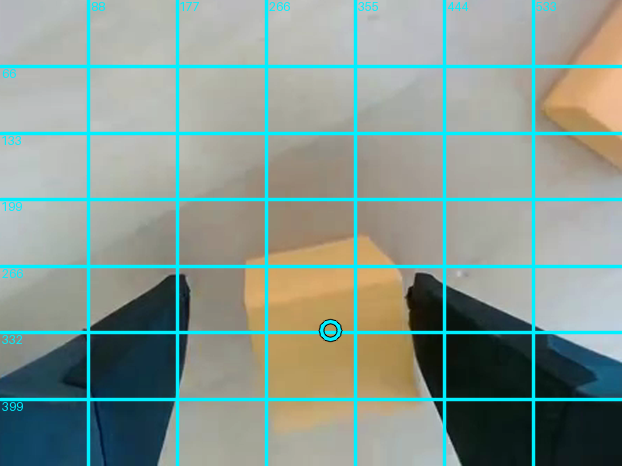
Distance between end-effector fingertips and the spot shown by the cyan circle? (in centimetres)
About 1.9 cm.
